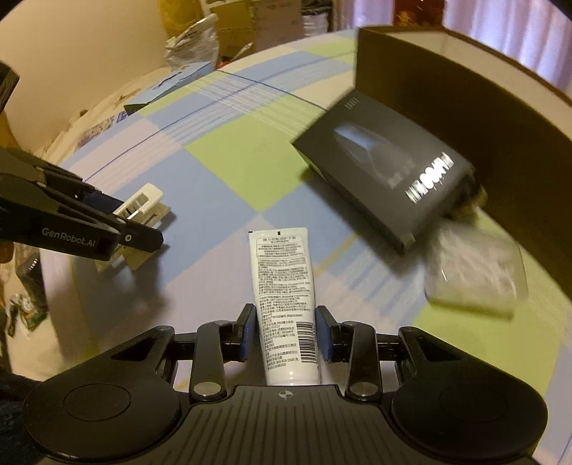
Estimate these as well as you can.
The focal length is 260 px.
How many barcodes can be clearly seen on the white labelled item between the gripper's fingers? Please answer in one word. One
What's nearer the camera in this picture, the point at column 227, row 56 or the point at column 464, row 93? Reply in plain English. The point at column 464, row 93 is closer.
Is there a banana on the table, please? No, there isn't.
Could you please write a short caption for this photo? Robot grippers over a checked tabletop
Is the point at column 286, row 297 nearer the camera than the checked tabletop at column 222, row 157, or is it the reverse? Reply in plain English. That's the point at column 286, row 297.
